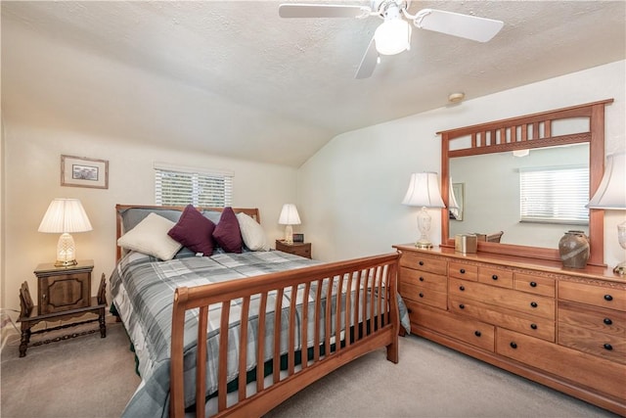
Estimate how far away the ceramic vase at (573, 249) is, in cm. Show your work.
Edges: (573, 230), (573, 268)
Actual size ≈ 26.5 cm
Size in pixels = 268 - 230 = 38 px
Focal length ≈ 260 px
Depth = focal length * actual size / size in pixels = 260 * 26.5 / 38 = 181.3 cm
